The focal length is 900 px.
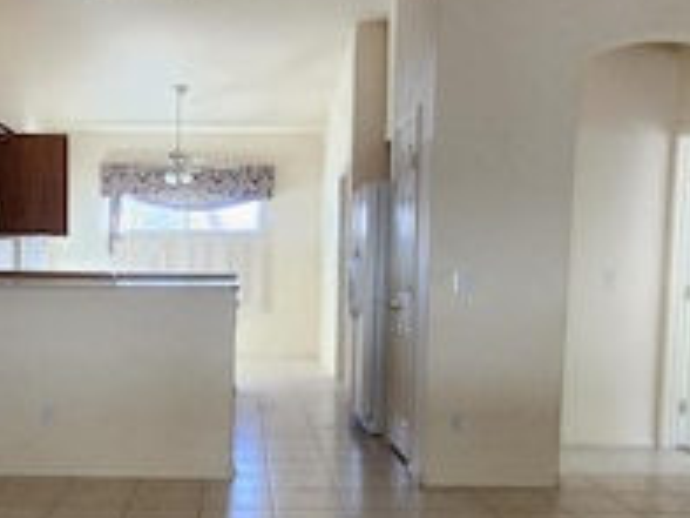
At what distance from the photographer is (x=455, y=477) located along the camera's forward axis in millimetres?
4762

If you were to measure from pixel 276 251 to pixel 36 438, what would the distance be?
20.4ft

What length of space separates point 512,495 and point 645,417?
5.98ft

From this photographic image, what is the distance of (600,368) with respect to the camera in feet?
20.0

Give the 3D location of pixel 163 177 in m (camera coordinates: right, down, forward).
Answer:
(-2.17, -0.91, 10.35)

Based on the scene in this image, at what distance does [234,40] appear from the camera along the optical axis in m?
7.95

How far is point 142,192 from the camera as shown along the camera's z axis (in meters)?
10.4

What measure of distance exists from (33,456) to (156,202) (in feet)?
20.0

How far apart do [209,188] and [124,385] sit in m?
5.92

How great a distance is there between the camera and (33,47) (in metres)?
7.92

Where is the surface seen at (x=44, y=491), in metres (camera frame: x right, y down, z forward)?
(-1.55, 1.18, 4.33)

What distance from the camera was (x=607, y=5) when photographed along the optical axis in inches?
190

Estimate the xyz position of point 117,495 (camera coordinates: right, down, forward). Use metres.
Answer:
(-1.16, 1.19, 4.33)

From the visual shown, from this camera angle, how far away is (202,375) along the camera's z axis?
478cm

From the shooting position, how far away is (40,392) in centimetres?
461

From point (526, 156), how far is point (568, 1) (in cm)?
78

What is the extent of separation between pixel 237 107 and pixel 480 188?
5687 millimetres

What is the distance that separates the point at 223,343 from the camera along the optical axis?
189 inches
